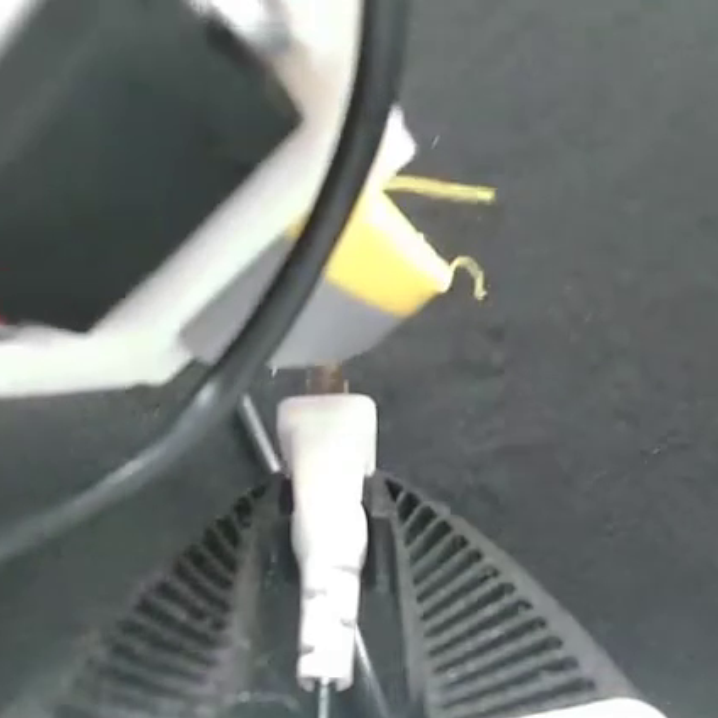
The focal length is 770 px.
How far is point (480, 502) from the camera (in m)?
0.194
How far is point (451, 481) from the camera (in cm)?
19.4
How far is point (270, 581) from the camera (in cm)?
10.5
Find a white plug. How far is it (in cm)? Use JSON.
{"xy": [325, 447], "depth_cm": 11.2}
